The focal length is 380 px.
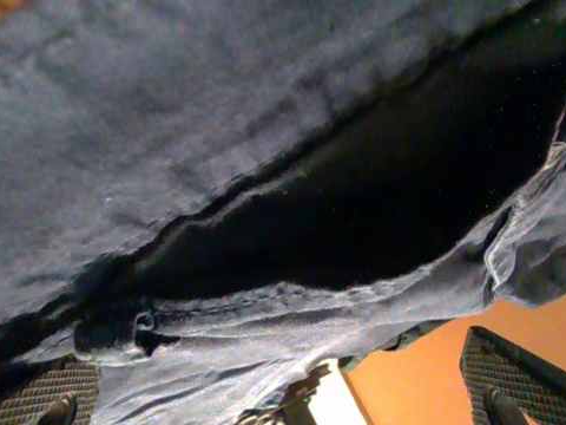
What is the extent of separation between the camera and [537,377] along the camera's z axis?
0.07 m

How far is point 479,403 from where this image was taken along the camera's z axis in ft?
0.29

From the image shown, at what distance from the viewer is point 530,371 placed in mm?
71

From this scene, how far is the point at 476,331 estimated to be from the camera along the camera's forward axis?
91 mm

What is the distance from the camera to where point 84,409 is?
9.1 centimetres

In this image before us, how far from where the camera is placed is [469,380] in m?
0.09

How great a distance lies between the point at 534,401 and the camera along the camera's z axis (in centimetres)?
6.9

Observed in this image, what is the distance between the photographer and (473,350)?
90 mm
